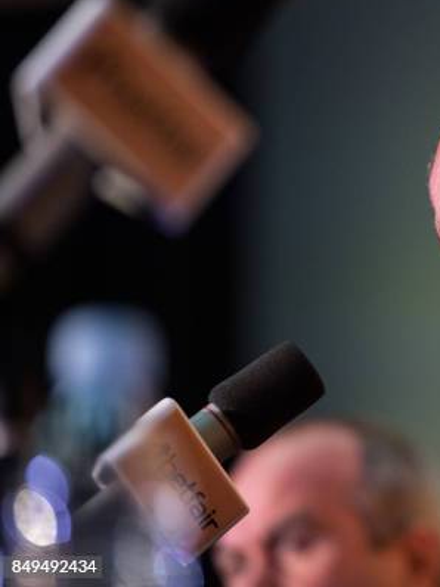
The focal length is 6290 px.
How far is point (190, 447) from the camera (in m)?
3.664
